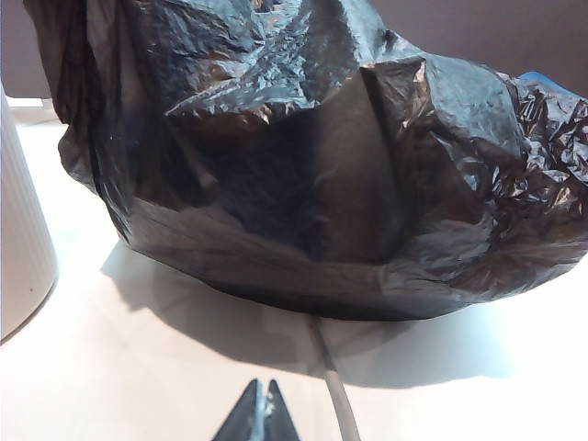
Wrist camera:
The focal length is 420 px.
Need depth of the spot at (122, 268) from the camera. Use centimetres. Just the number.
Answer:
37.2
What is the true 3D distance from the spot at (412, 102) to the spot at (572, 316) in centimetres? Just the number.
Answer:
22.9
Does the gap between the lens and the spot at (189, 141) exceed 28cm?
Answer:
No
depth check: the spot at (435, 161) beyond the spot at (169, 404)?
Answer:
No
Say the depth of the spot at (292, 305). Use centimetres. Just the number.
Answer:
29.6
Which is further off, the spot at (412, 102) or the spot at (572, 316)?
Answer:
spot at (572, 316)
